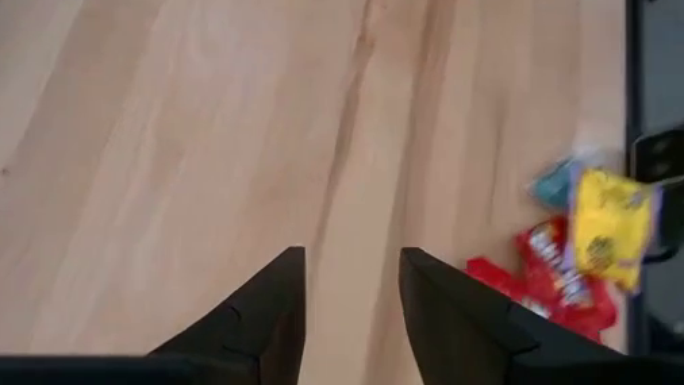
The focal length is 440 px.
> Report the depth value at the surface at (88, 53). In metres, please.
0.27
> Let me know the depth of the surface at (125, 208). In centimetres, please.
26
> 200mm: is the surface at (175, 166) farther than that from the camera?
yes
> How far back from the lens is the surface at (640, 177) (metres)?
0.34
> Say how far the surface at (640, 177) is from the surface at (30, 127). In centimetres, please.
42
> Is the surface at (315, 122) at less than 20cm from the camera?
no
